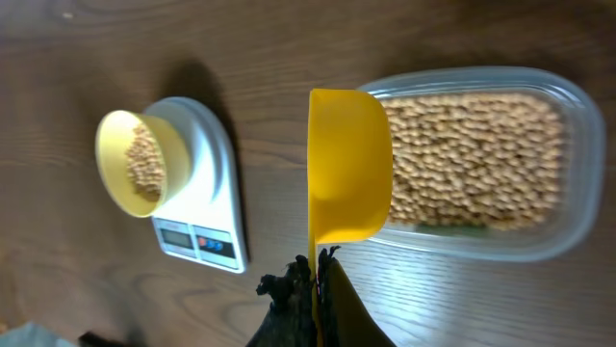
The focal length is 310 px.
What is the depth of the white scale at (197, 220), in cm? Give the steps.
Actual size ≈ 21.9 cm
Edge pixels: (183, 98), (202, 263)
Apparent size = √((202 − 183)² + (263 − 98)²) = 166 px
Depth = focal length × actual size ÷ apparent size = 310 × 21.9 ÷ 166 = 40.9 cm
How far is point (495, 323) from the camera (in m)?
0.277
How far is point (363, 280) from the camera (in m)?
0.330
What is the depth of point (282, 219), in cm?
36.2
